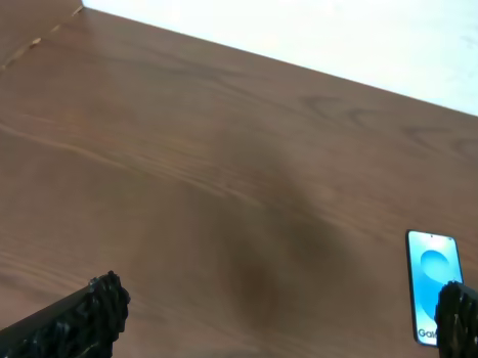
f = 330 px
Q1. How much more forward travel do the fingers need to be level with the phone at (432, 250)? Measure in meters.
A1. 0.317 m

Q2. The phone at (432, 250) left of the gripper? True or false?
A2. False

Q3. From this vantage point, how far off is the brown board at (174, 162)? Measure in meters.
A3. 0.506 m

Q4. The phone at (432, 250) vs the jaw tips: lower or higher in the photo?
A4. Higher

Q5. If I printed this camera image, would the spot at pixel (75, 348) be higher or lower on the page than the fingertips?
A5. Lower

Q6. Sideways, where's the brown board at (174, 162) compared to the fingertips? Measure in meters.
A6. Left by 0.162 m

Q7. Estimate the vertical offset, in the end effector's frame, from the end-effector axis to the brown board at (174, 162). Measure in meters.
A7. Down by 0.120 m

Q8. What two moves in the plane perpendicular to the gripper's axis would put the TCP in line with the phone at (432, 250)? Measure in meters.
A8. Right by 0.218 m / down by 0.223 m

